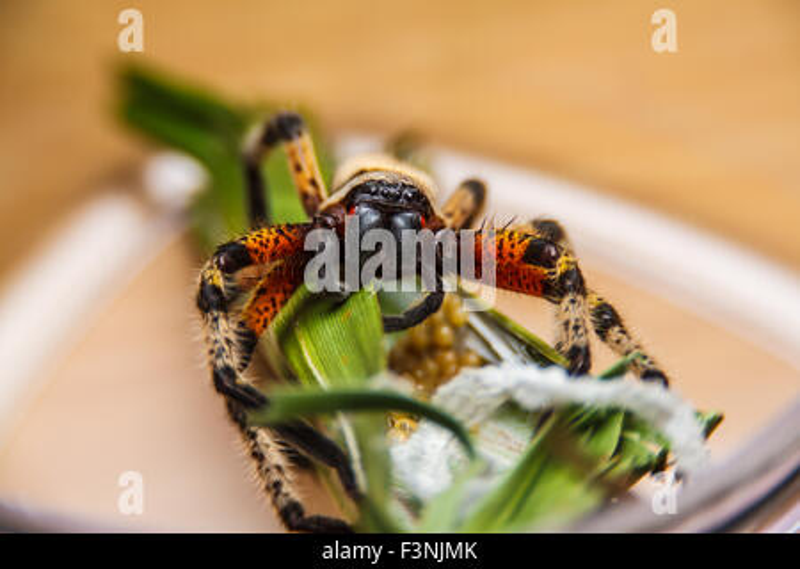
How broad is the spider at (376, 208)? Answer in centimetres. 3.7 centimetres
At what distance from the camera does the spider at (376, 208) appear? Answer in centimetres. 11.8 centimetres
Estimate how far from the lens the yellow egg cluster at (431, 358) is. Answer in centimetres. 12.0 centimetres
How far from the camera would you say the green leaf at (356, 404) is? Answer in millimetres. 95 millimetres
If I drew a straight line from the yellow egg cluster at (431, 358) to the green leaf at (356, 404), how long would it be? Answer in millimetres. 26 millimetres
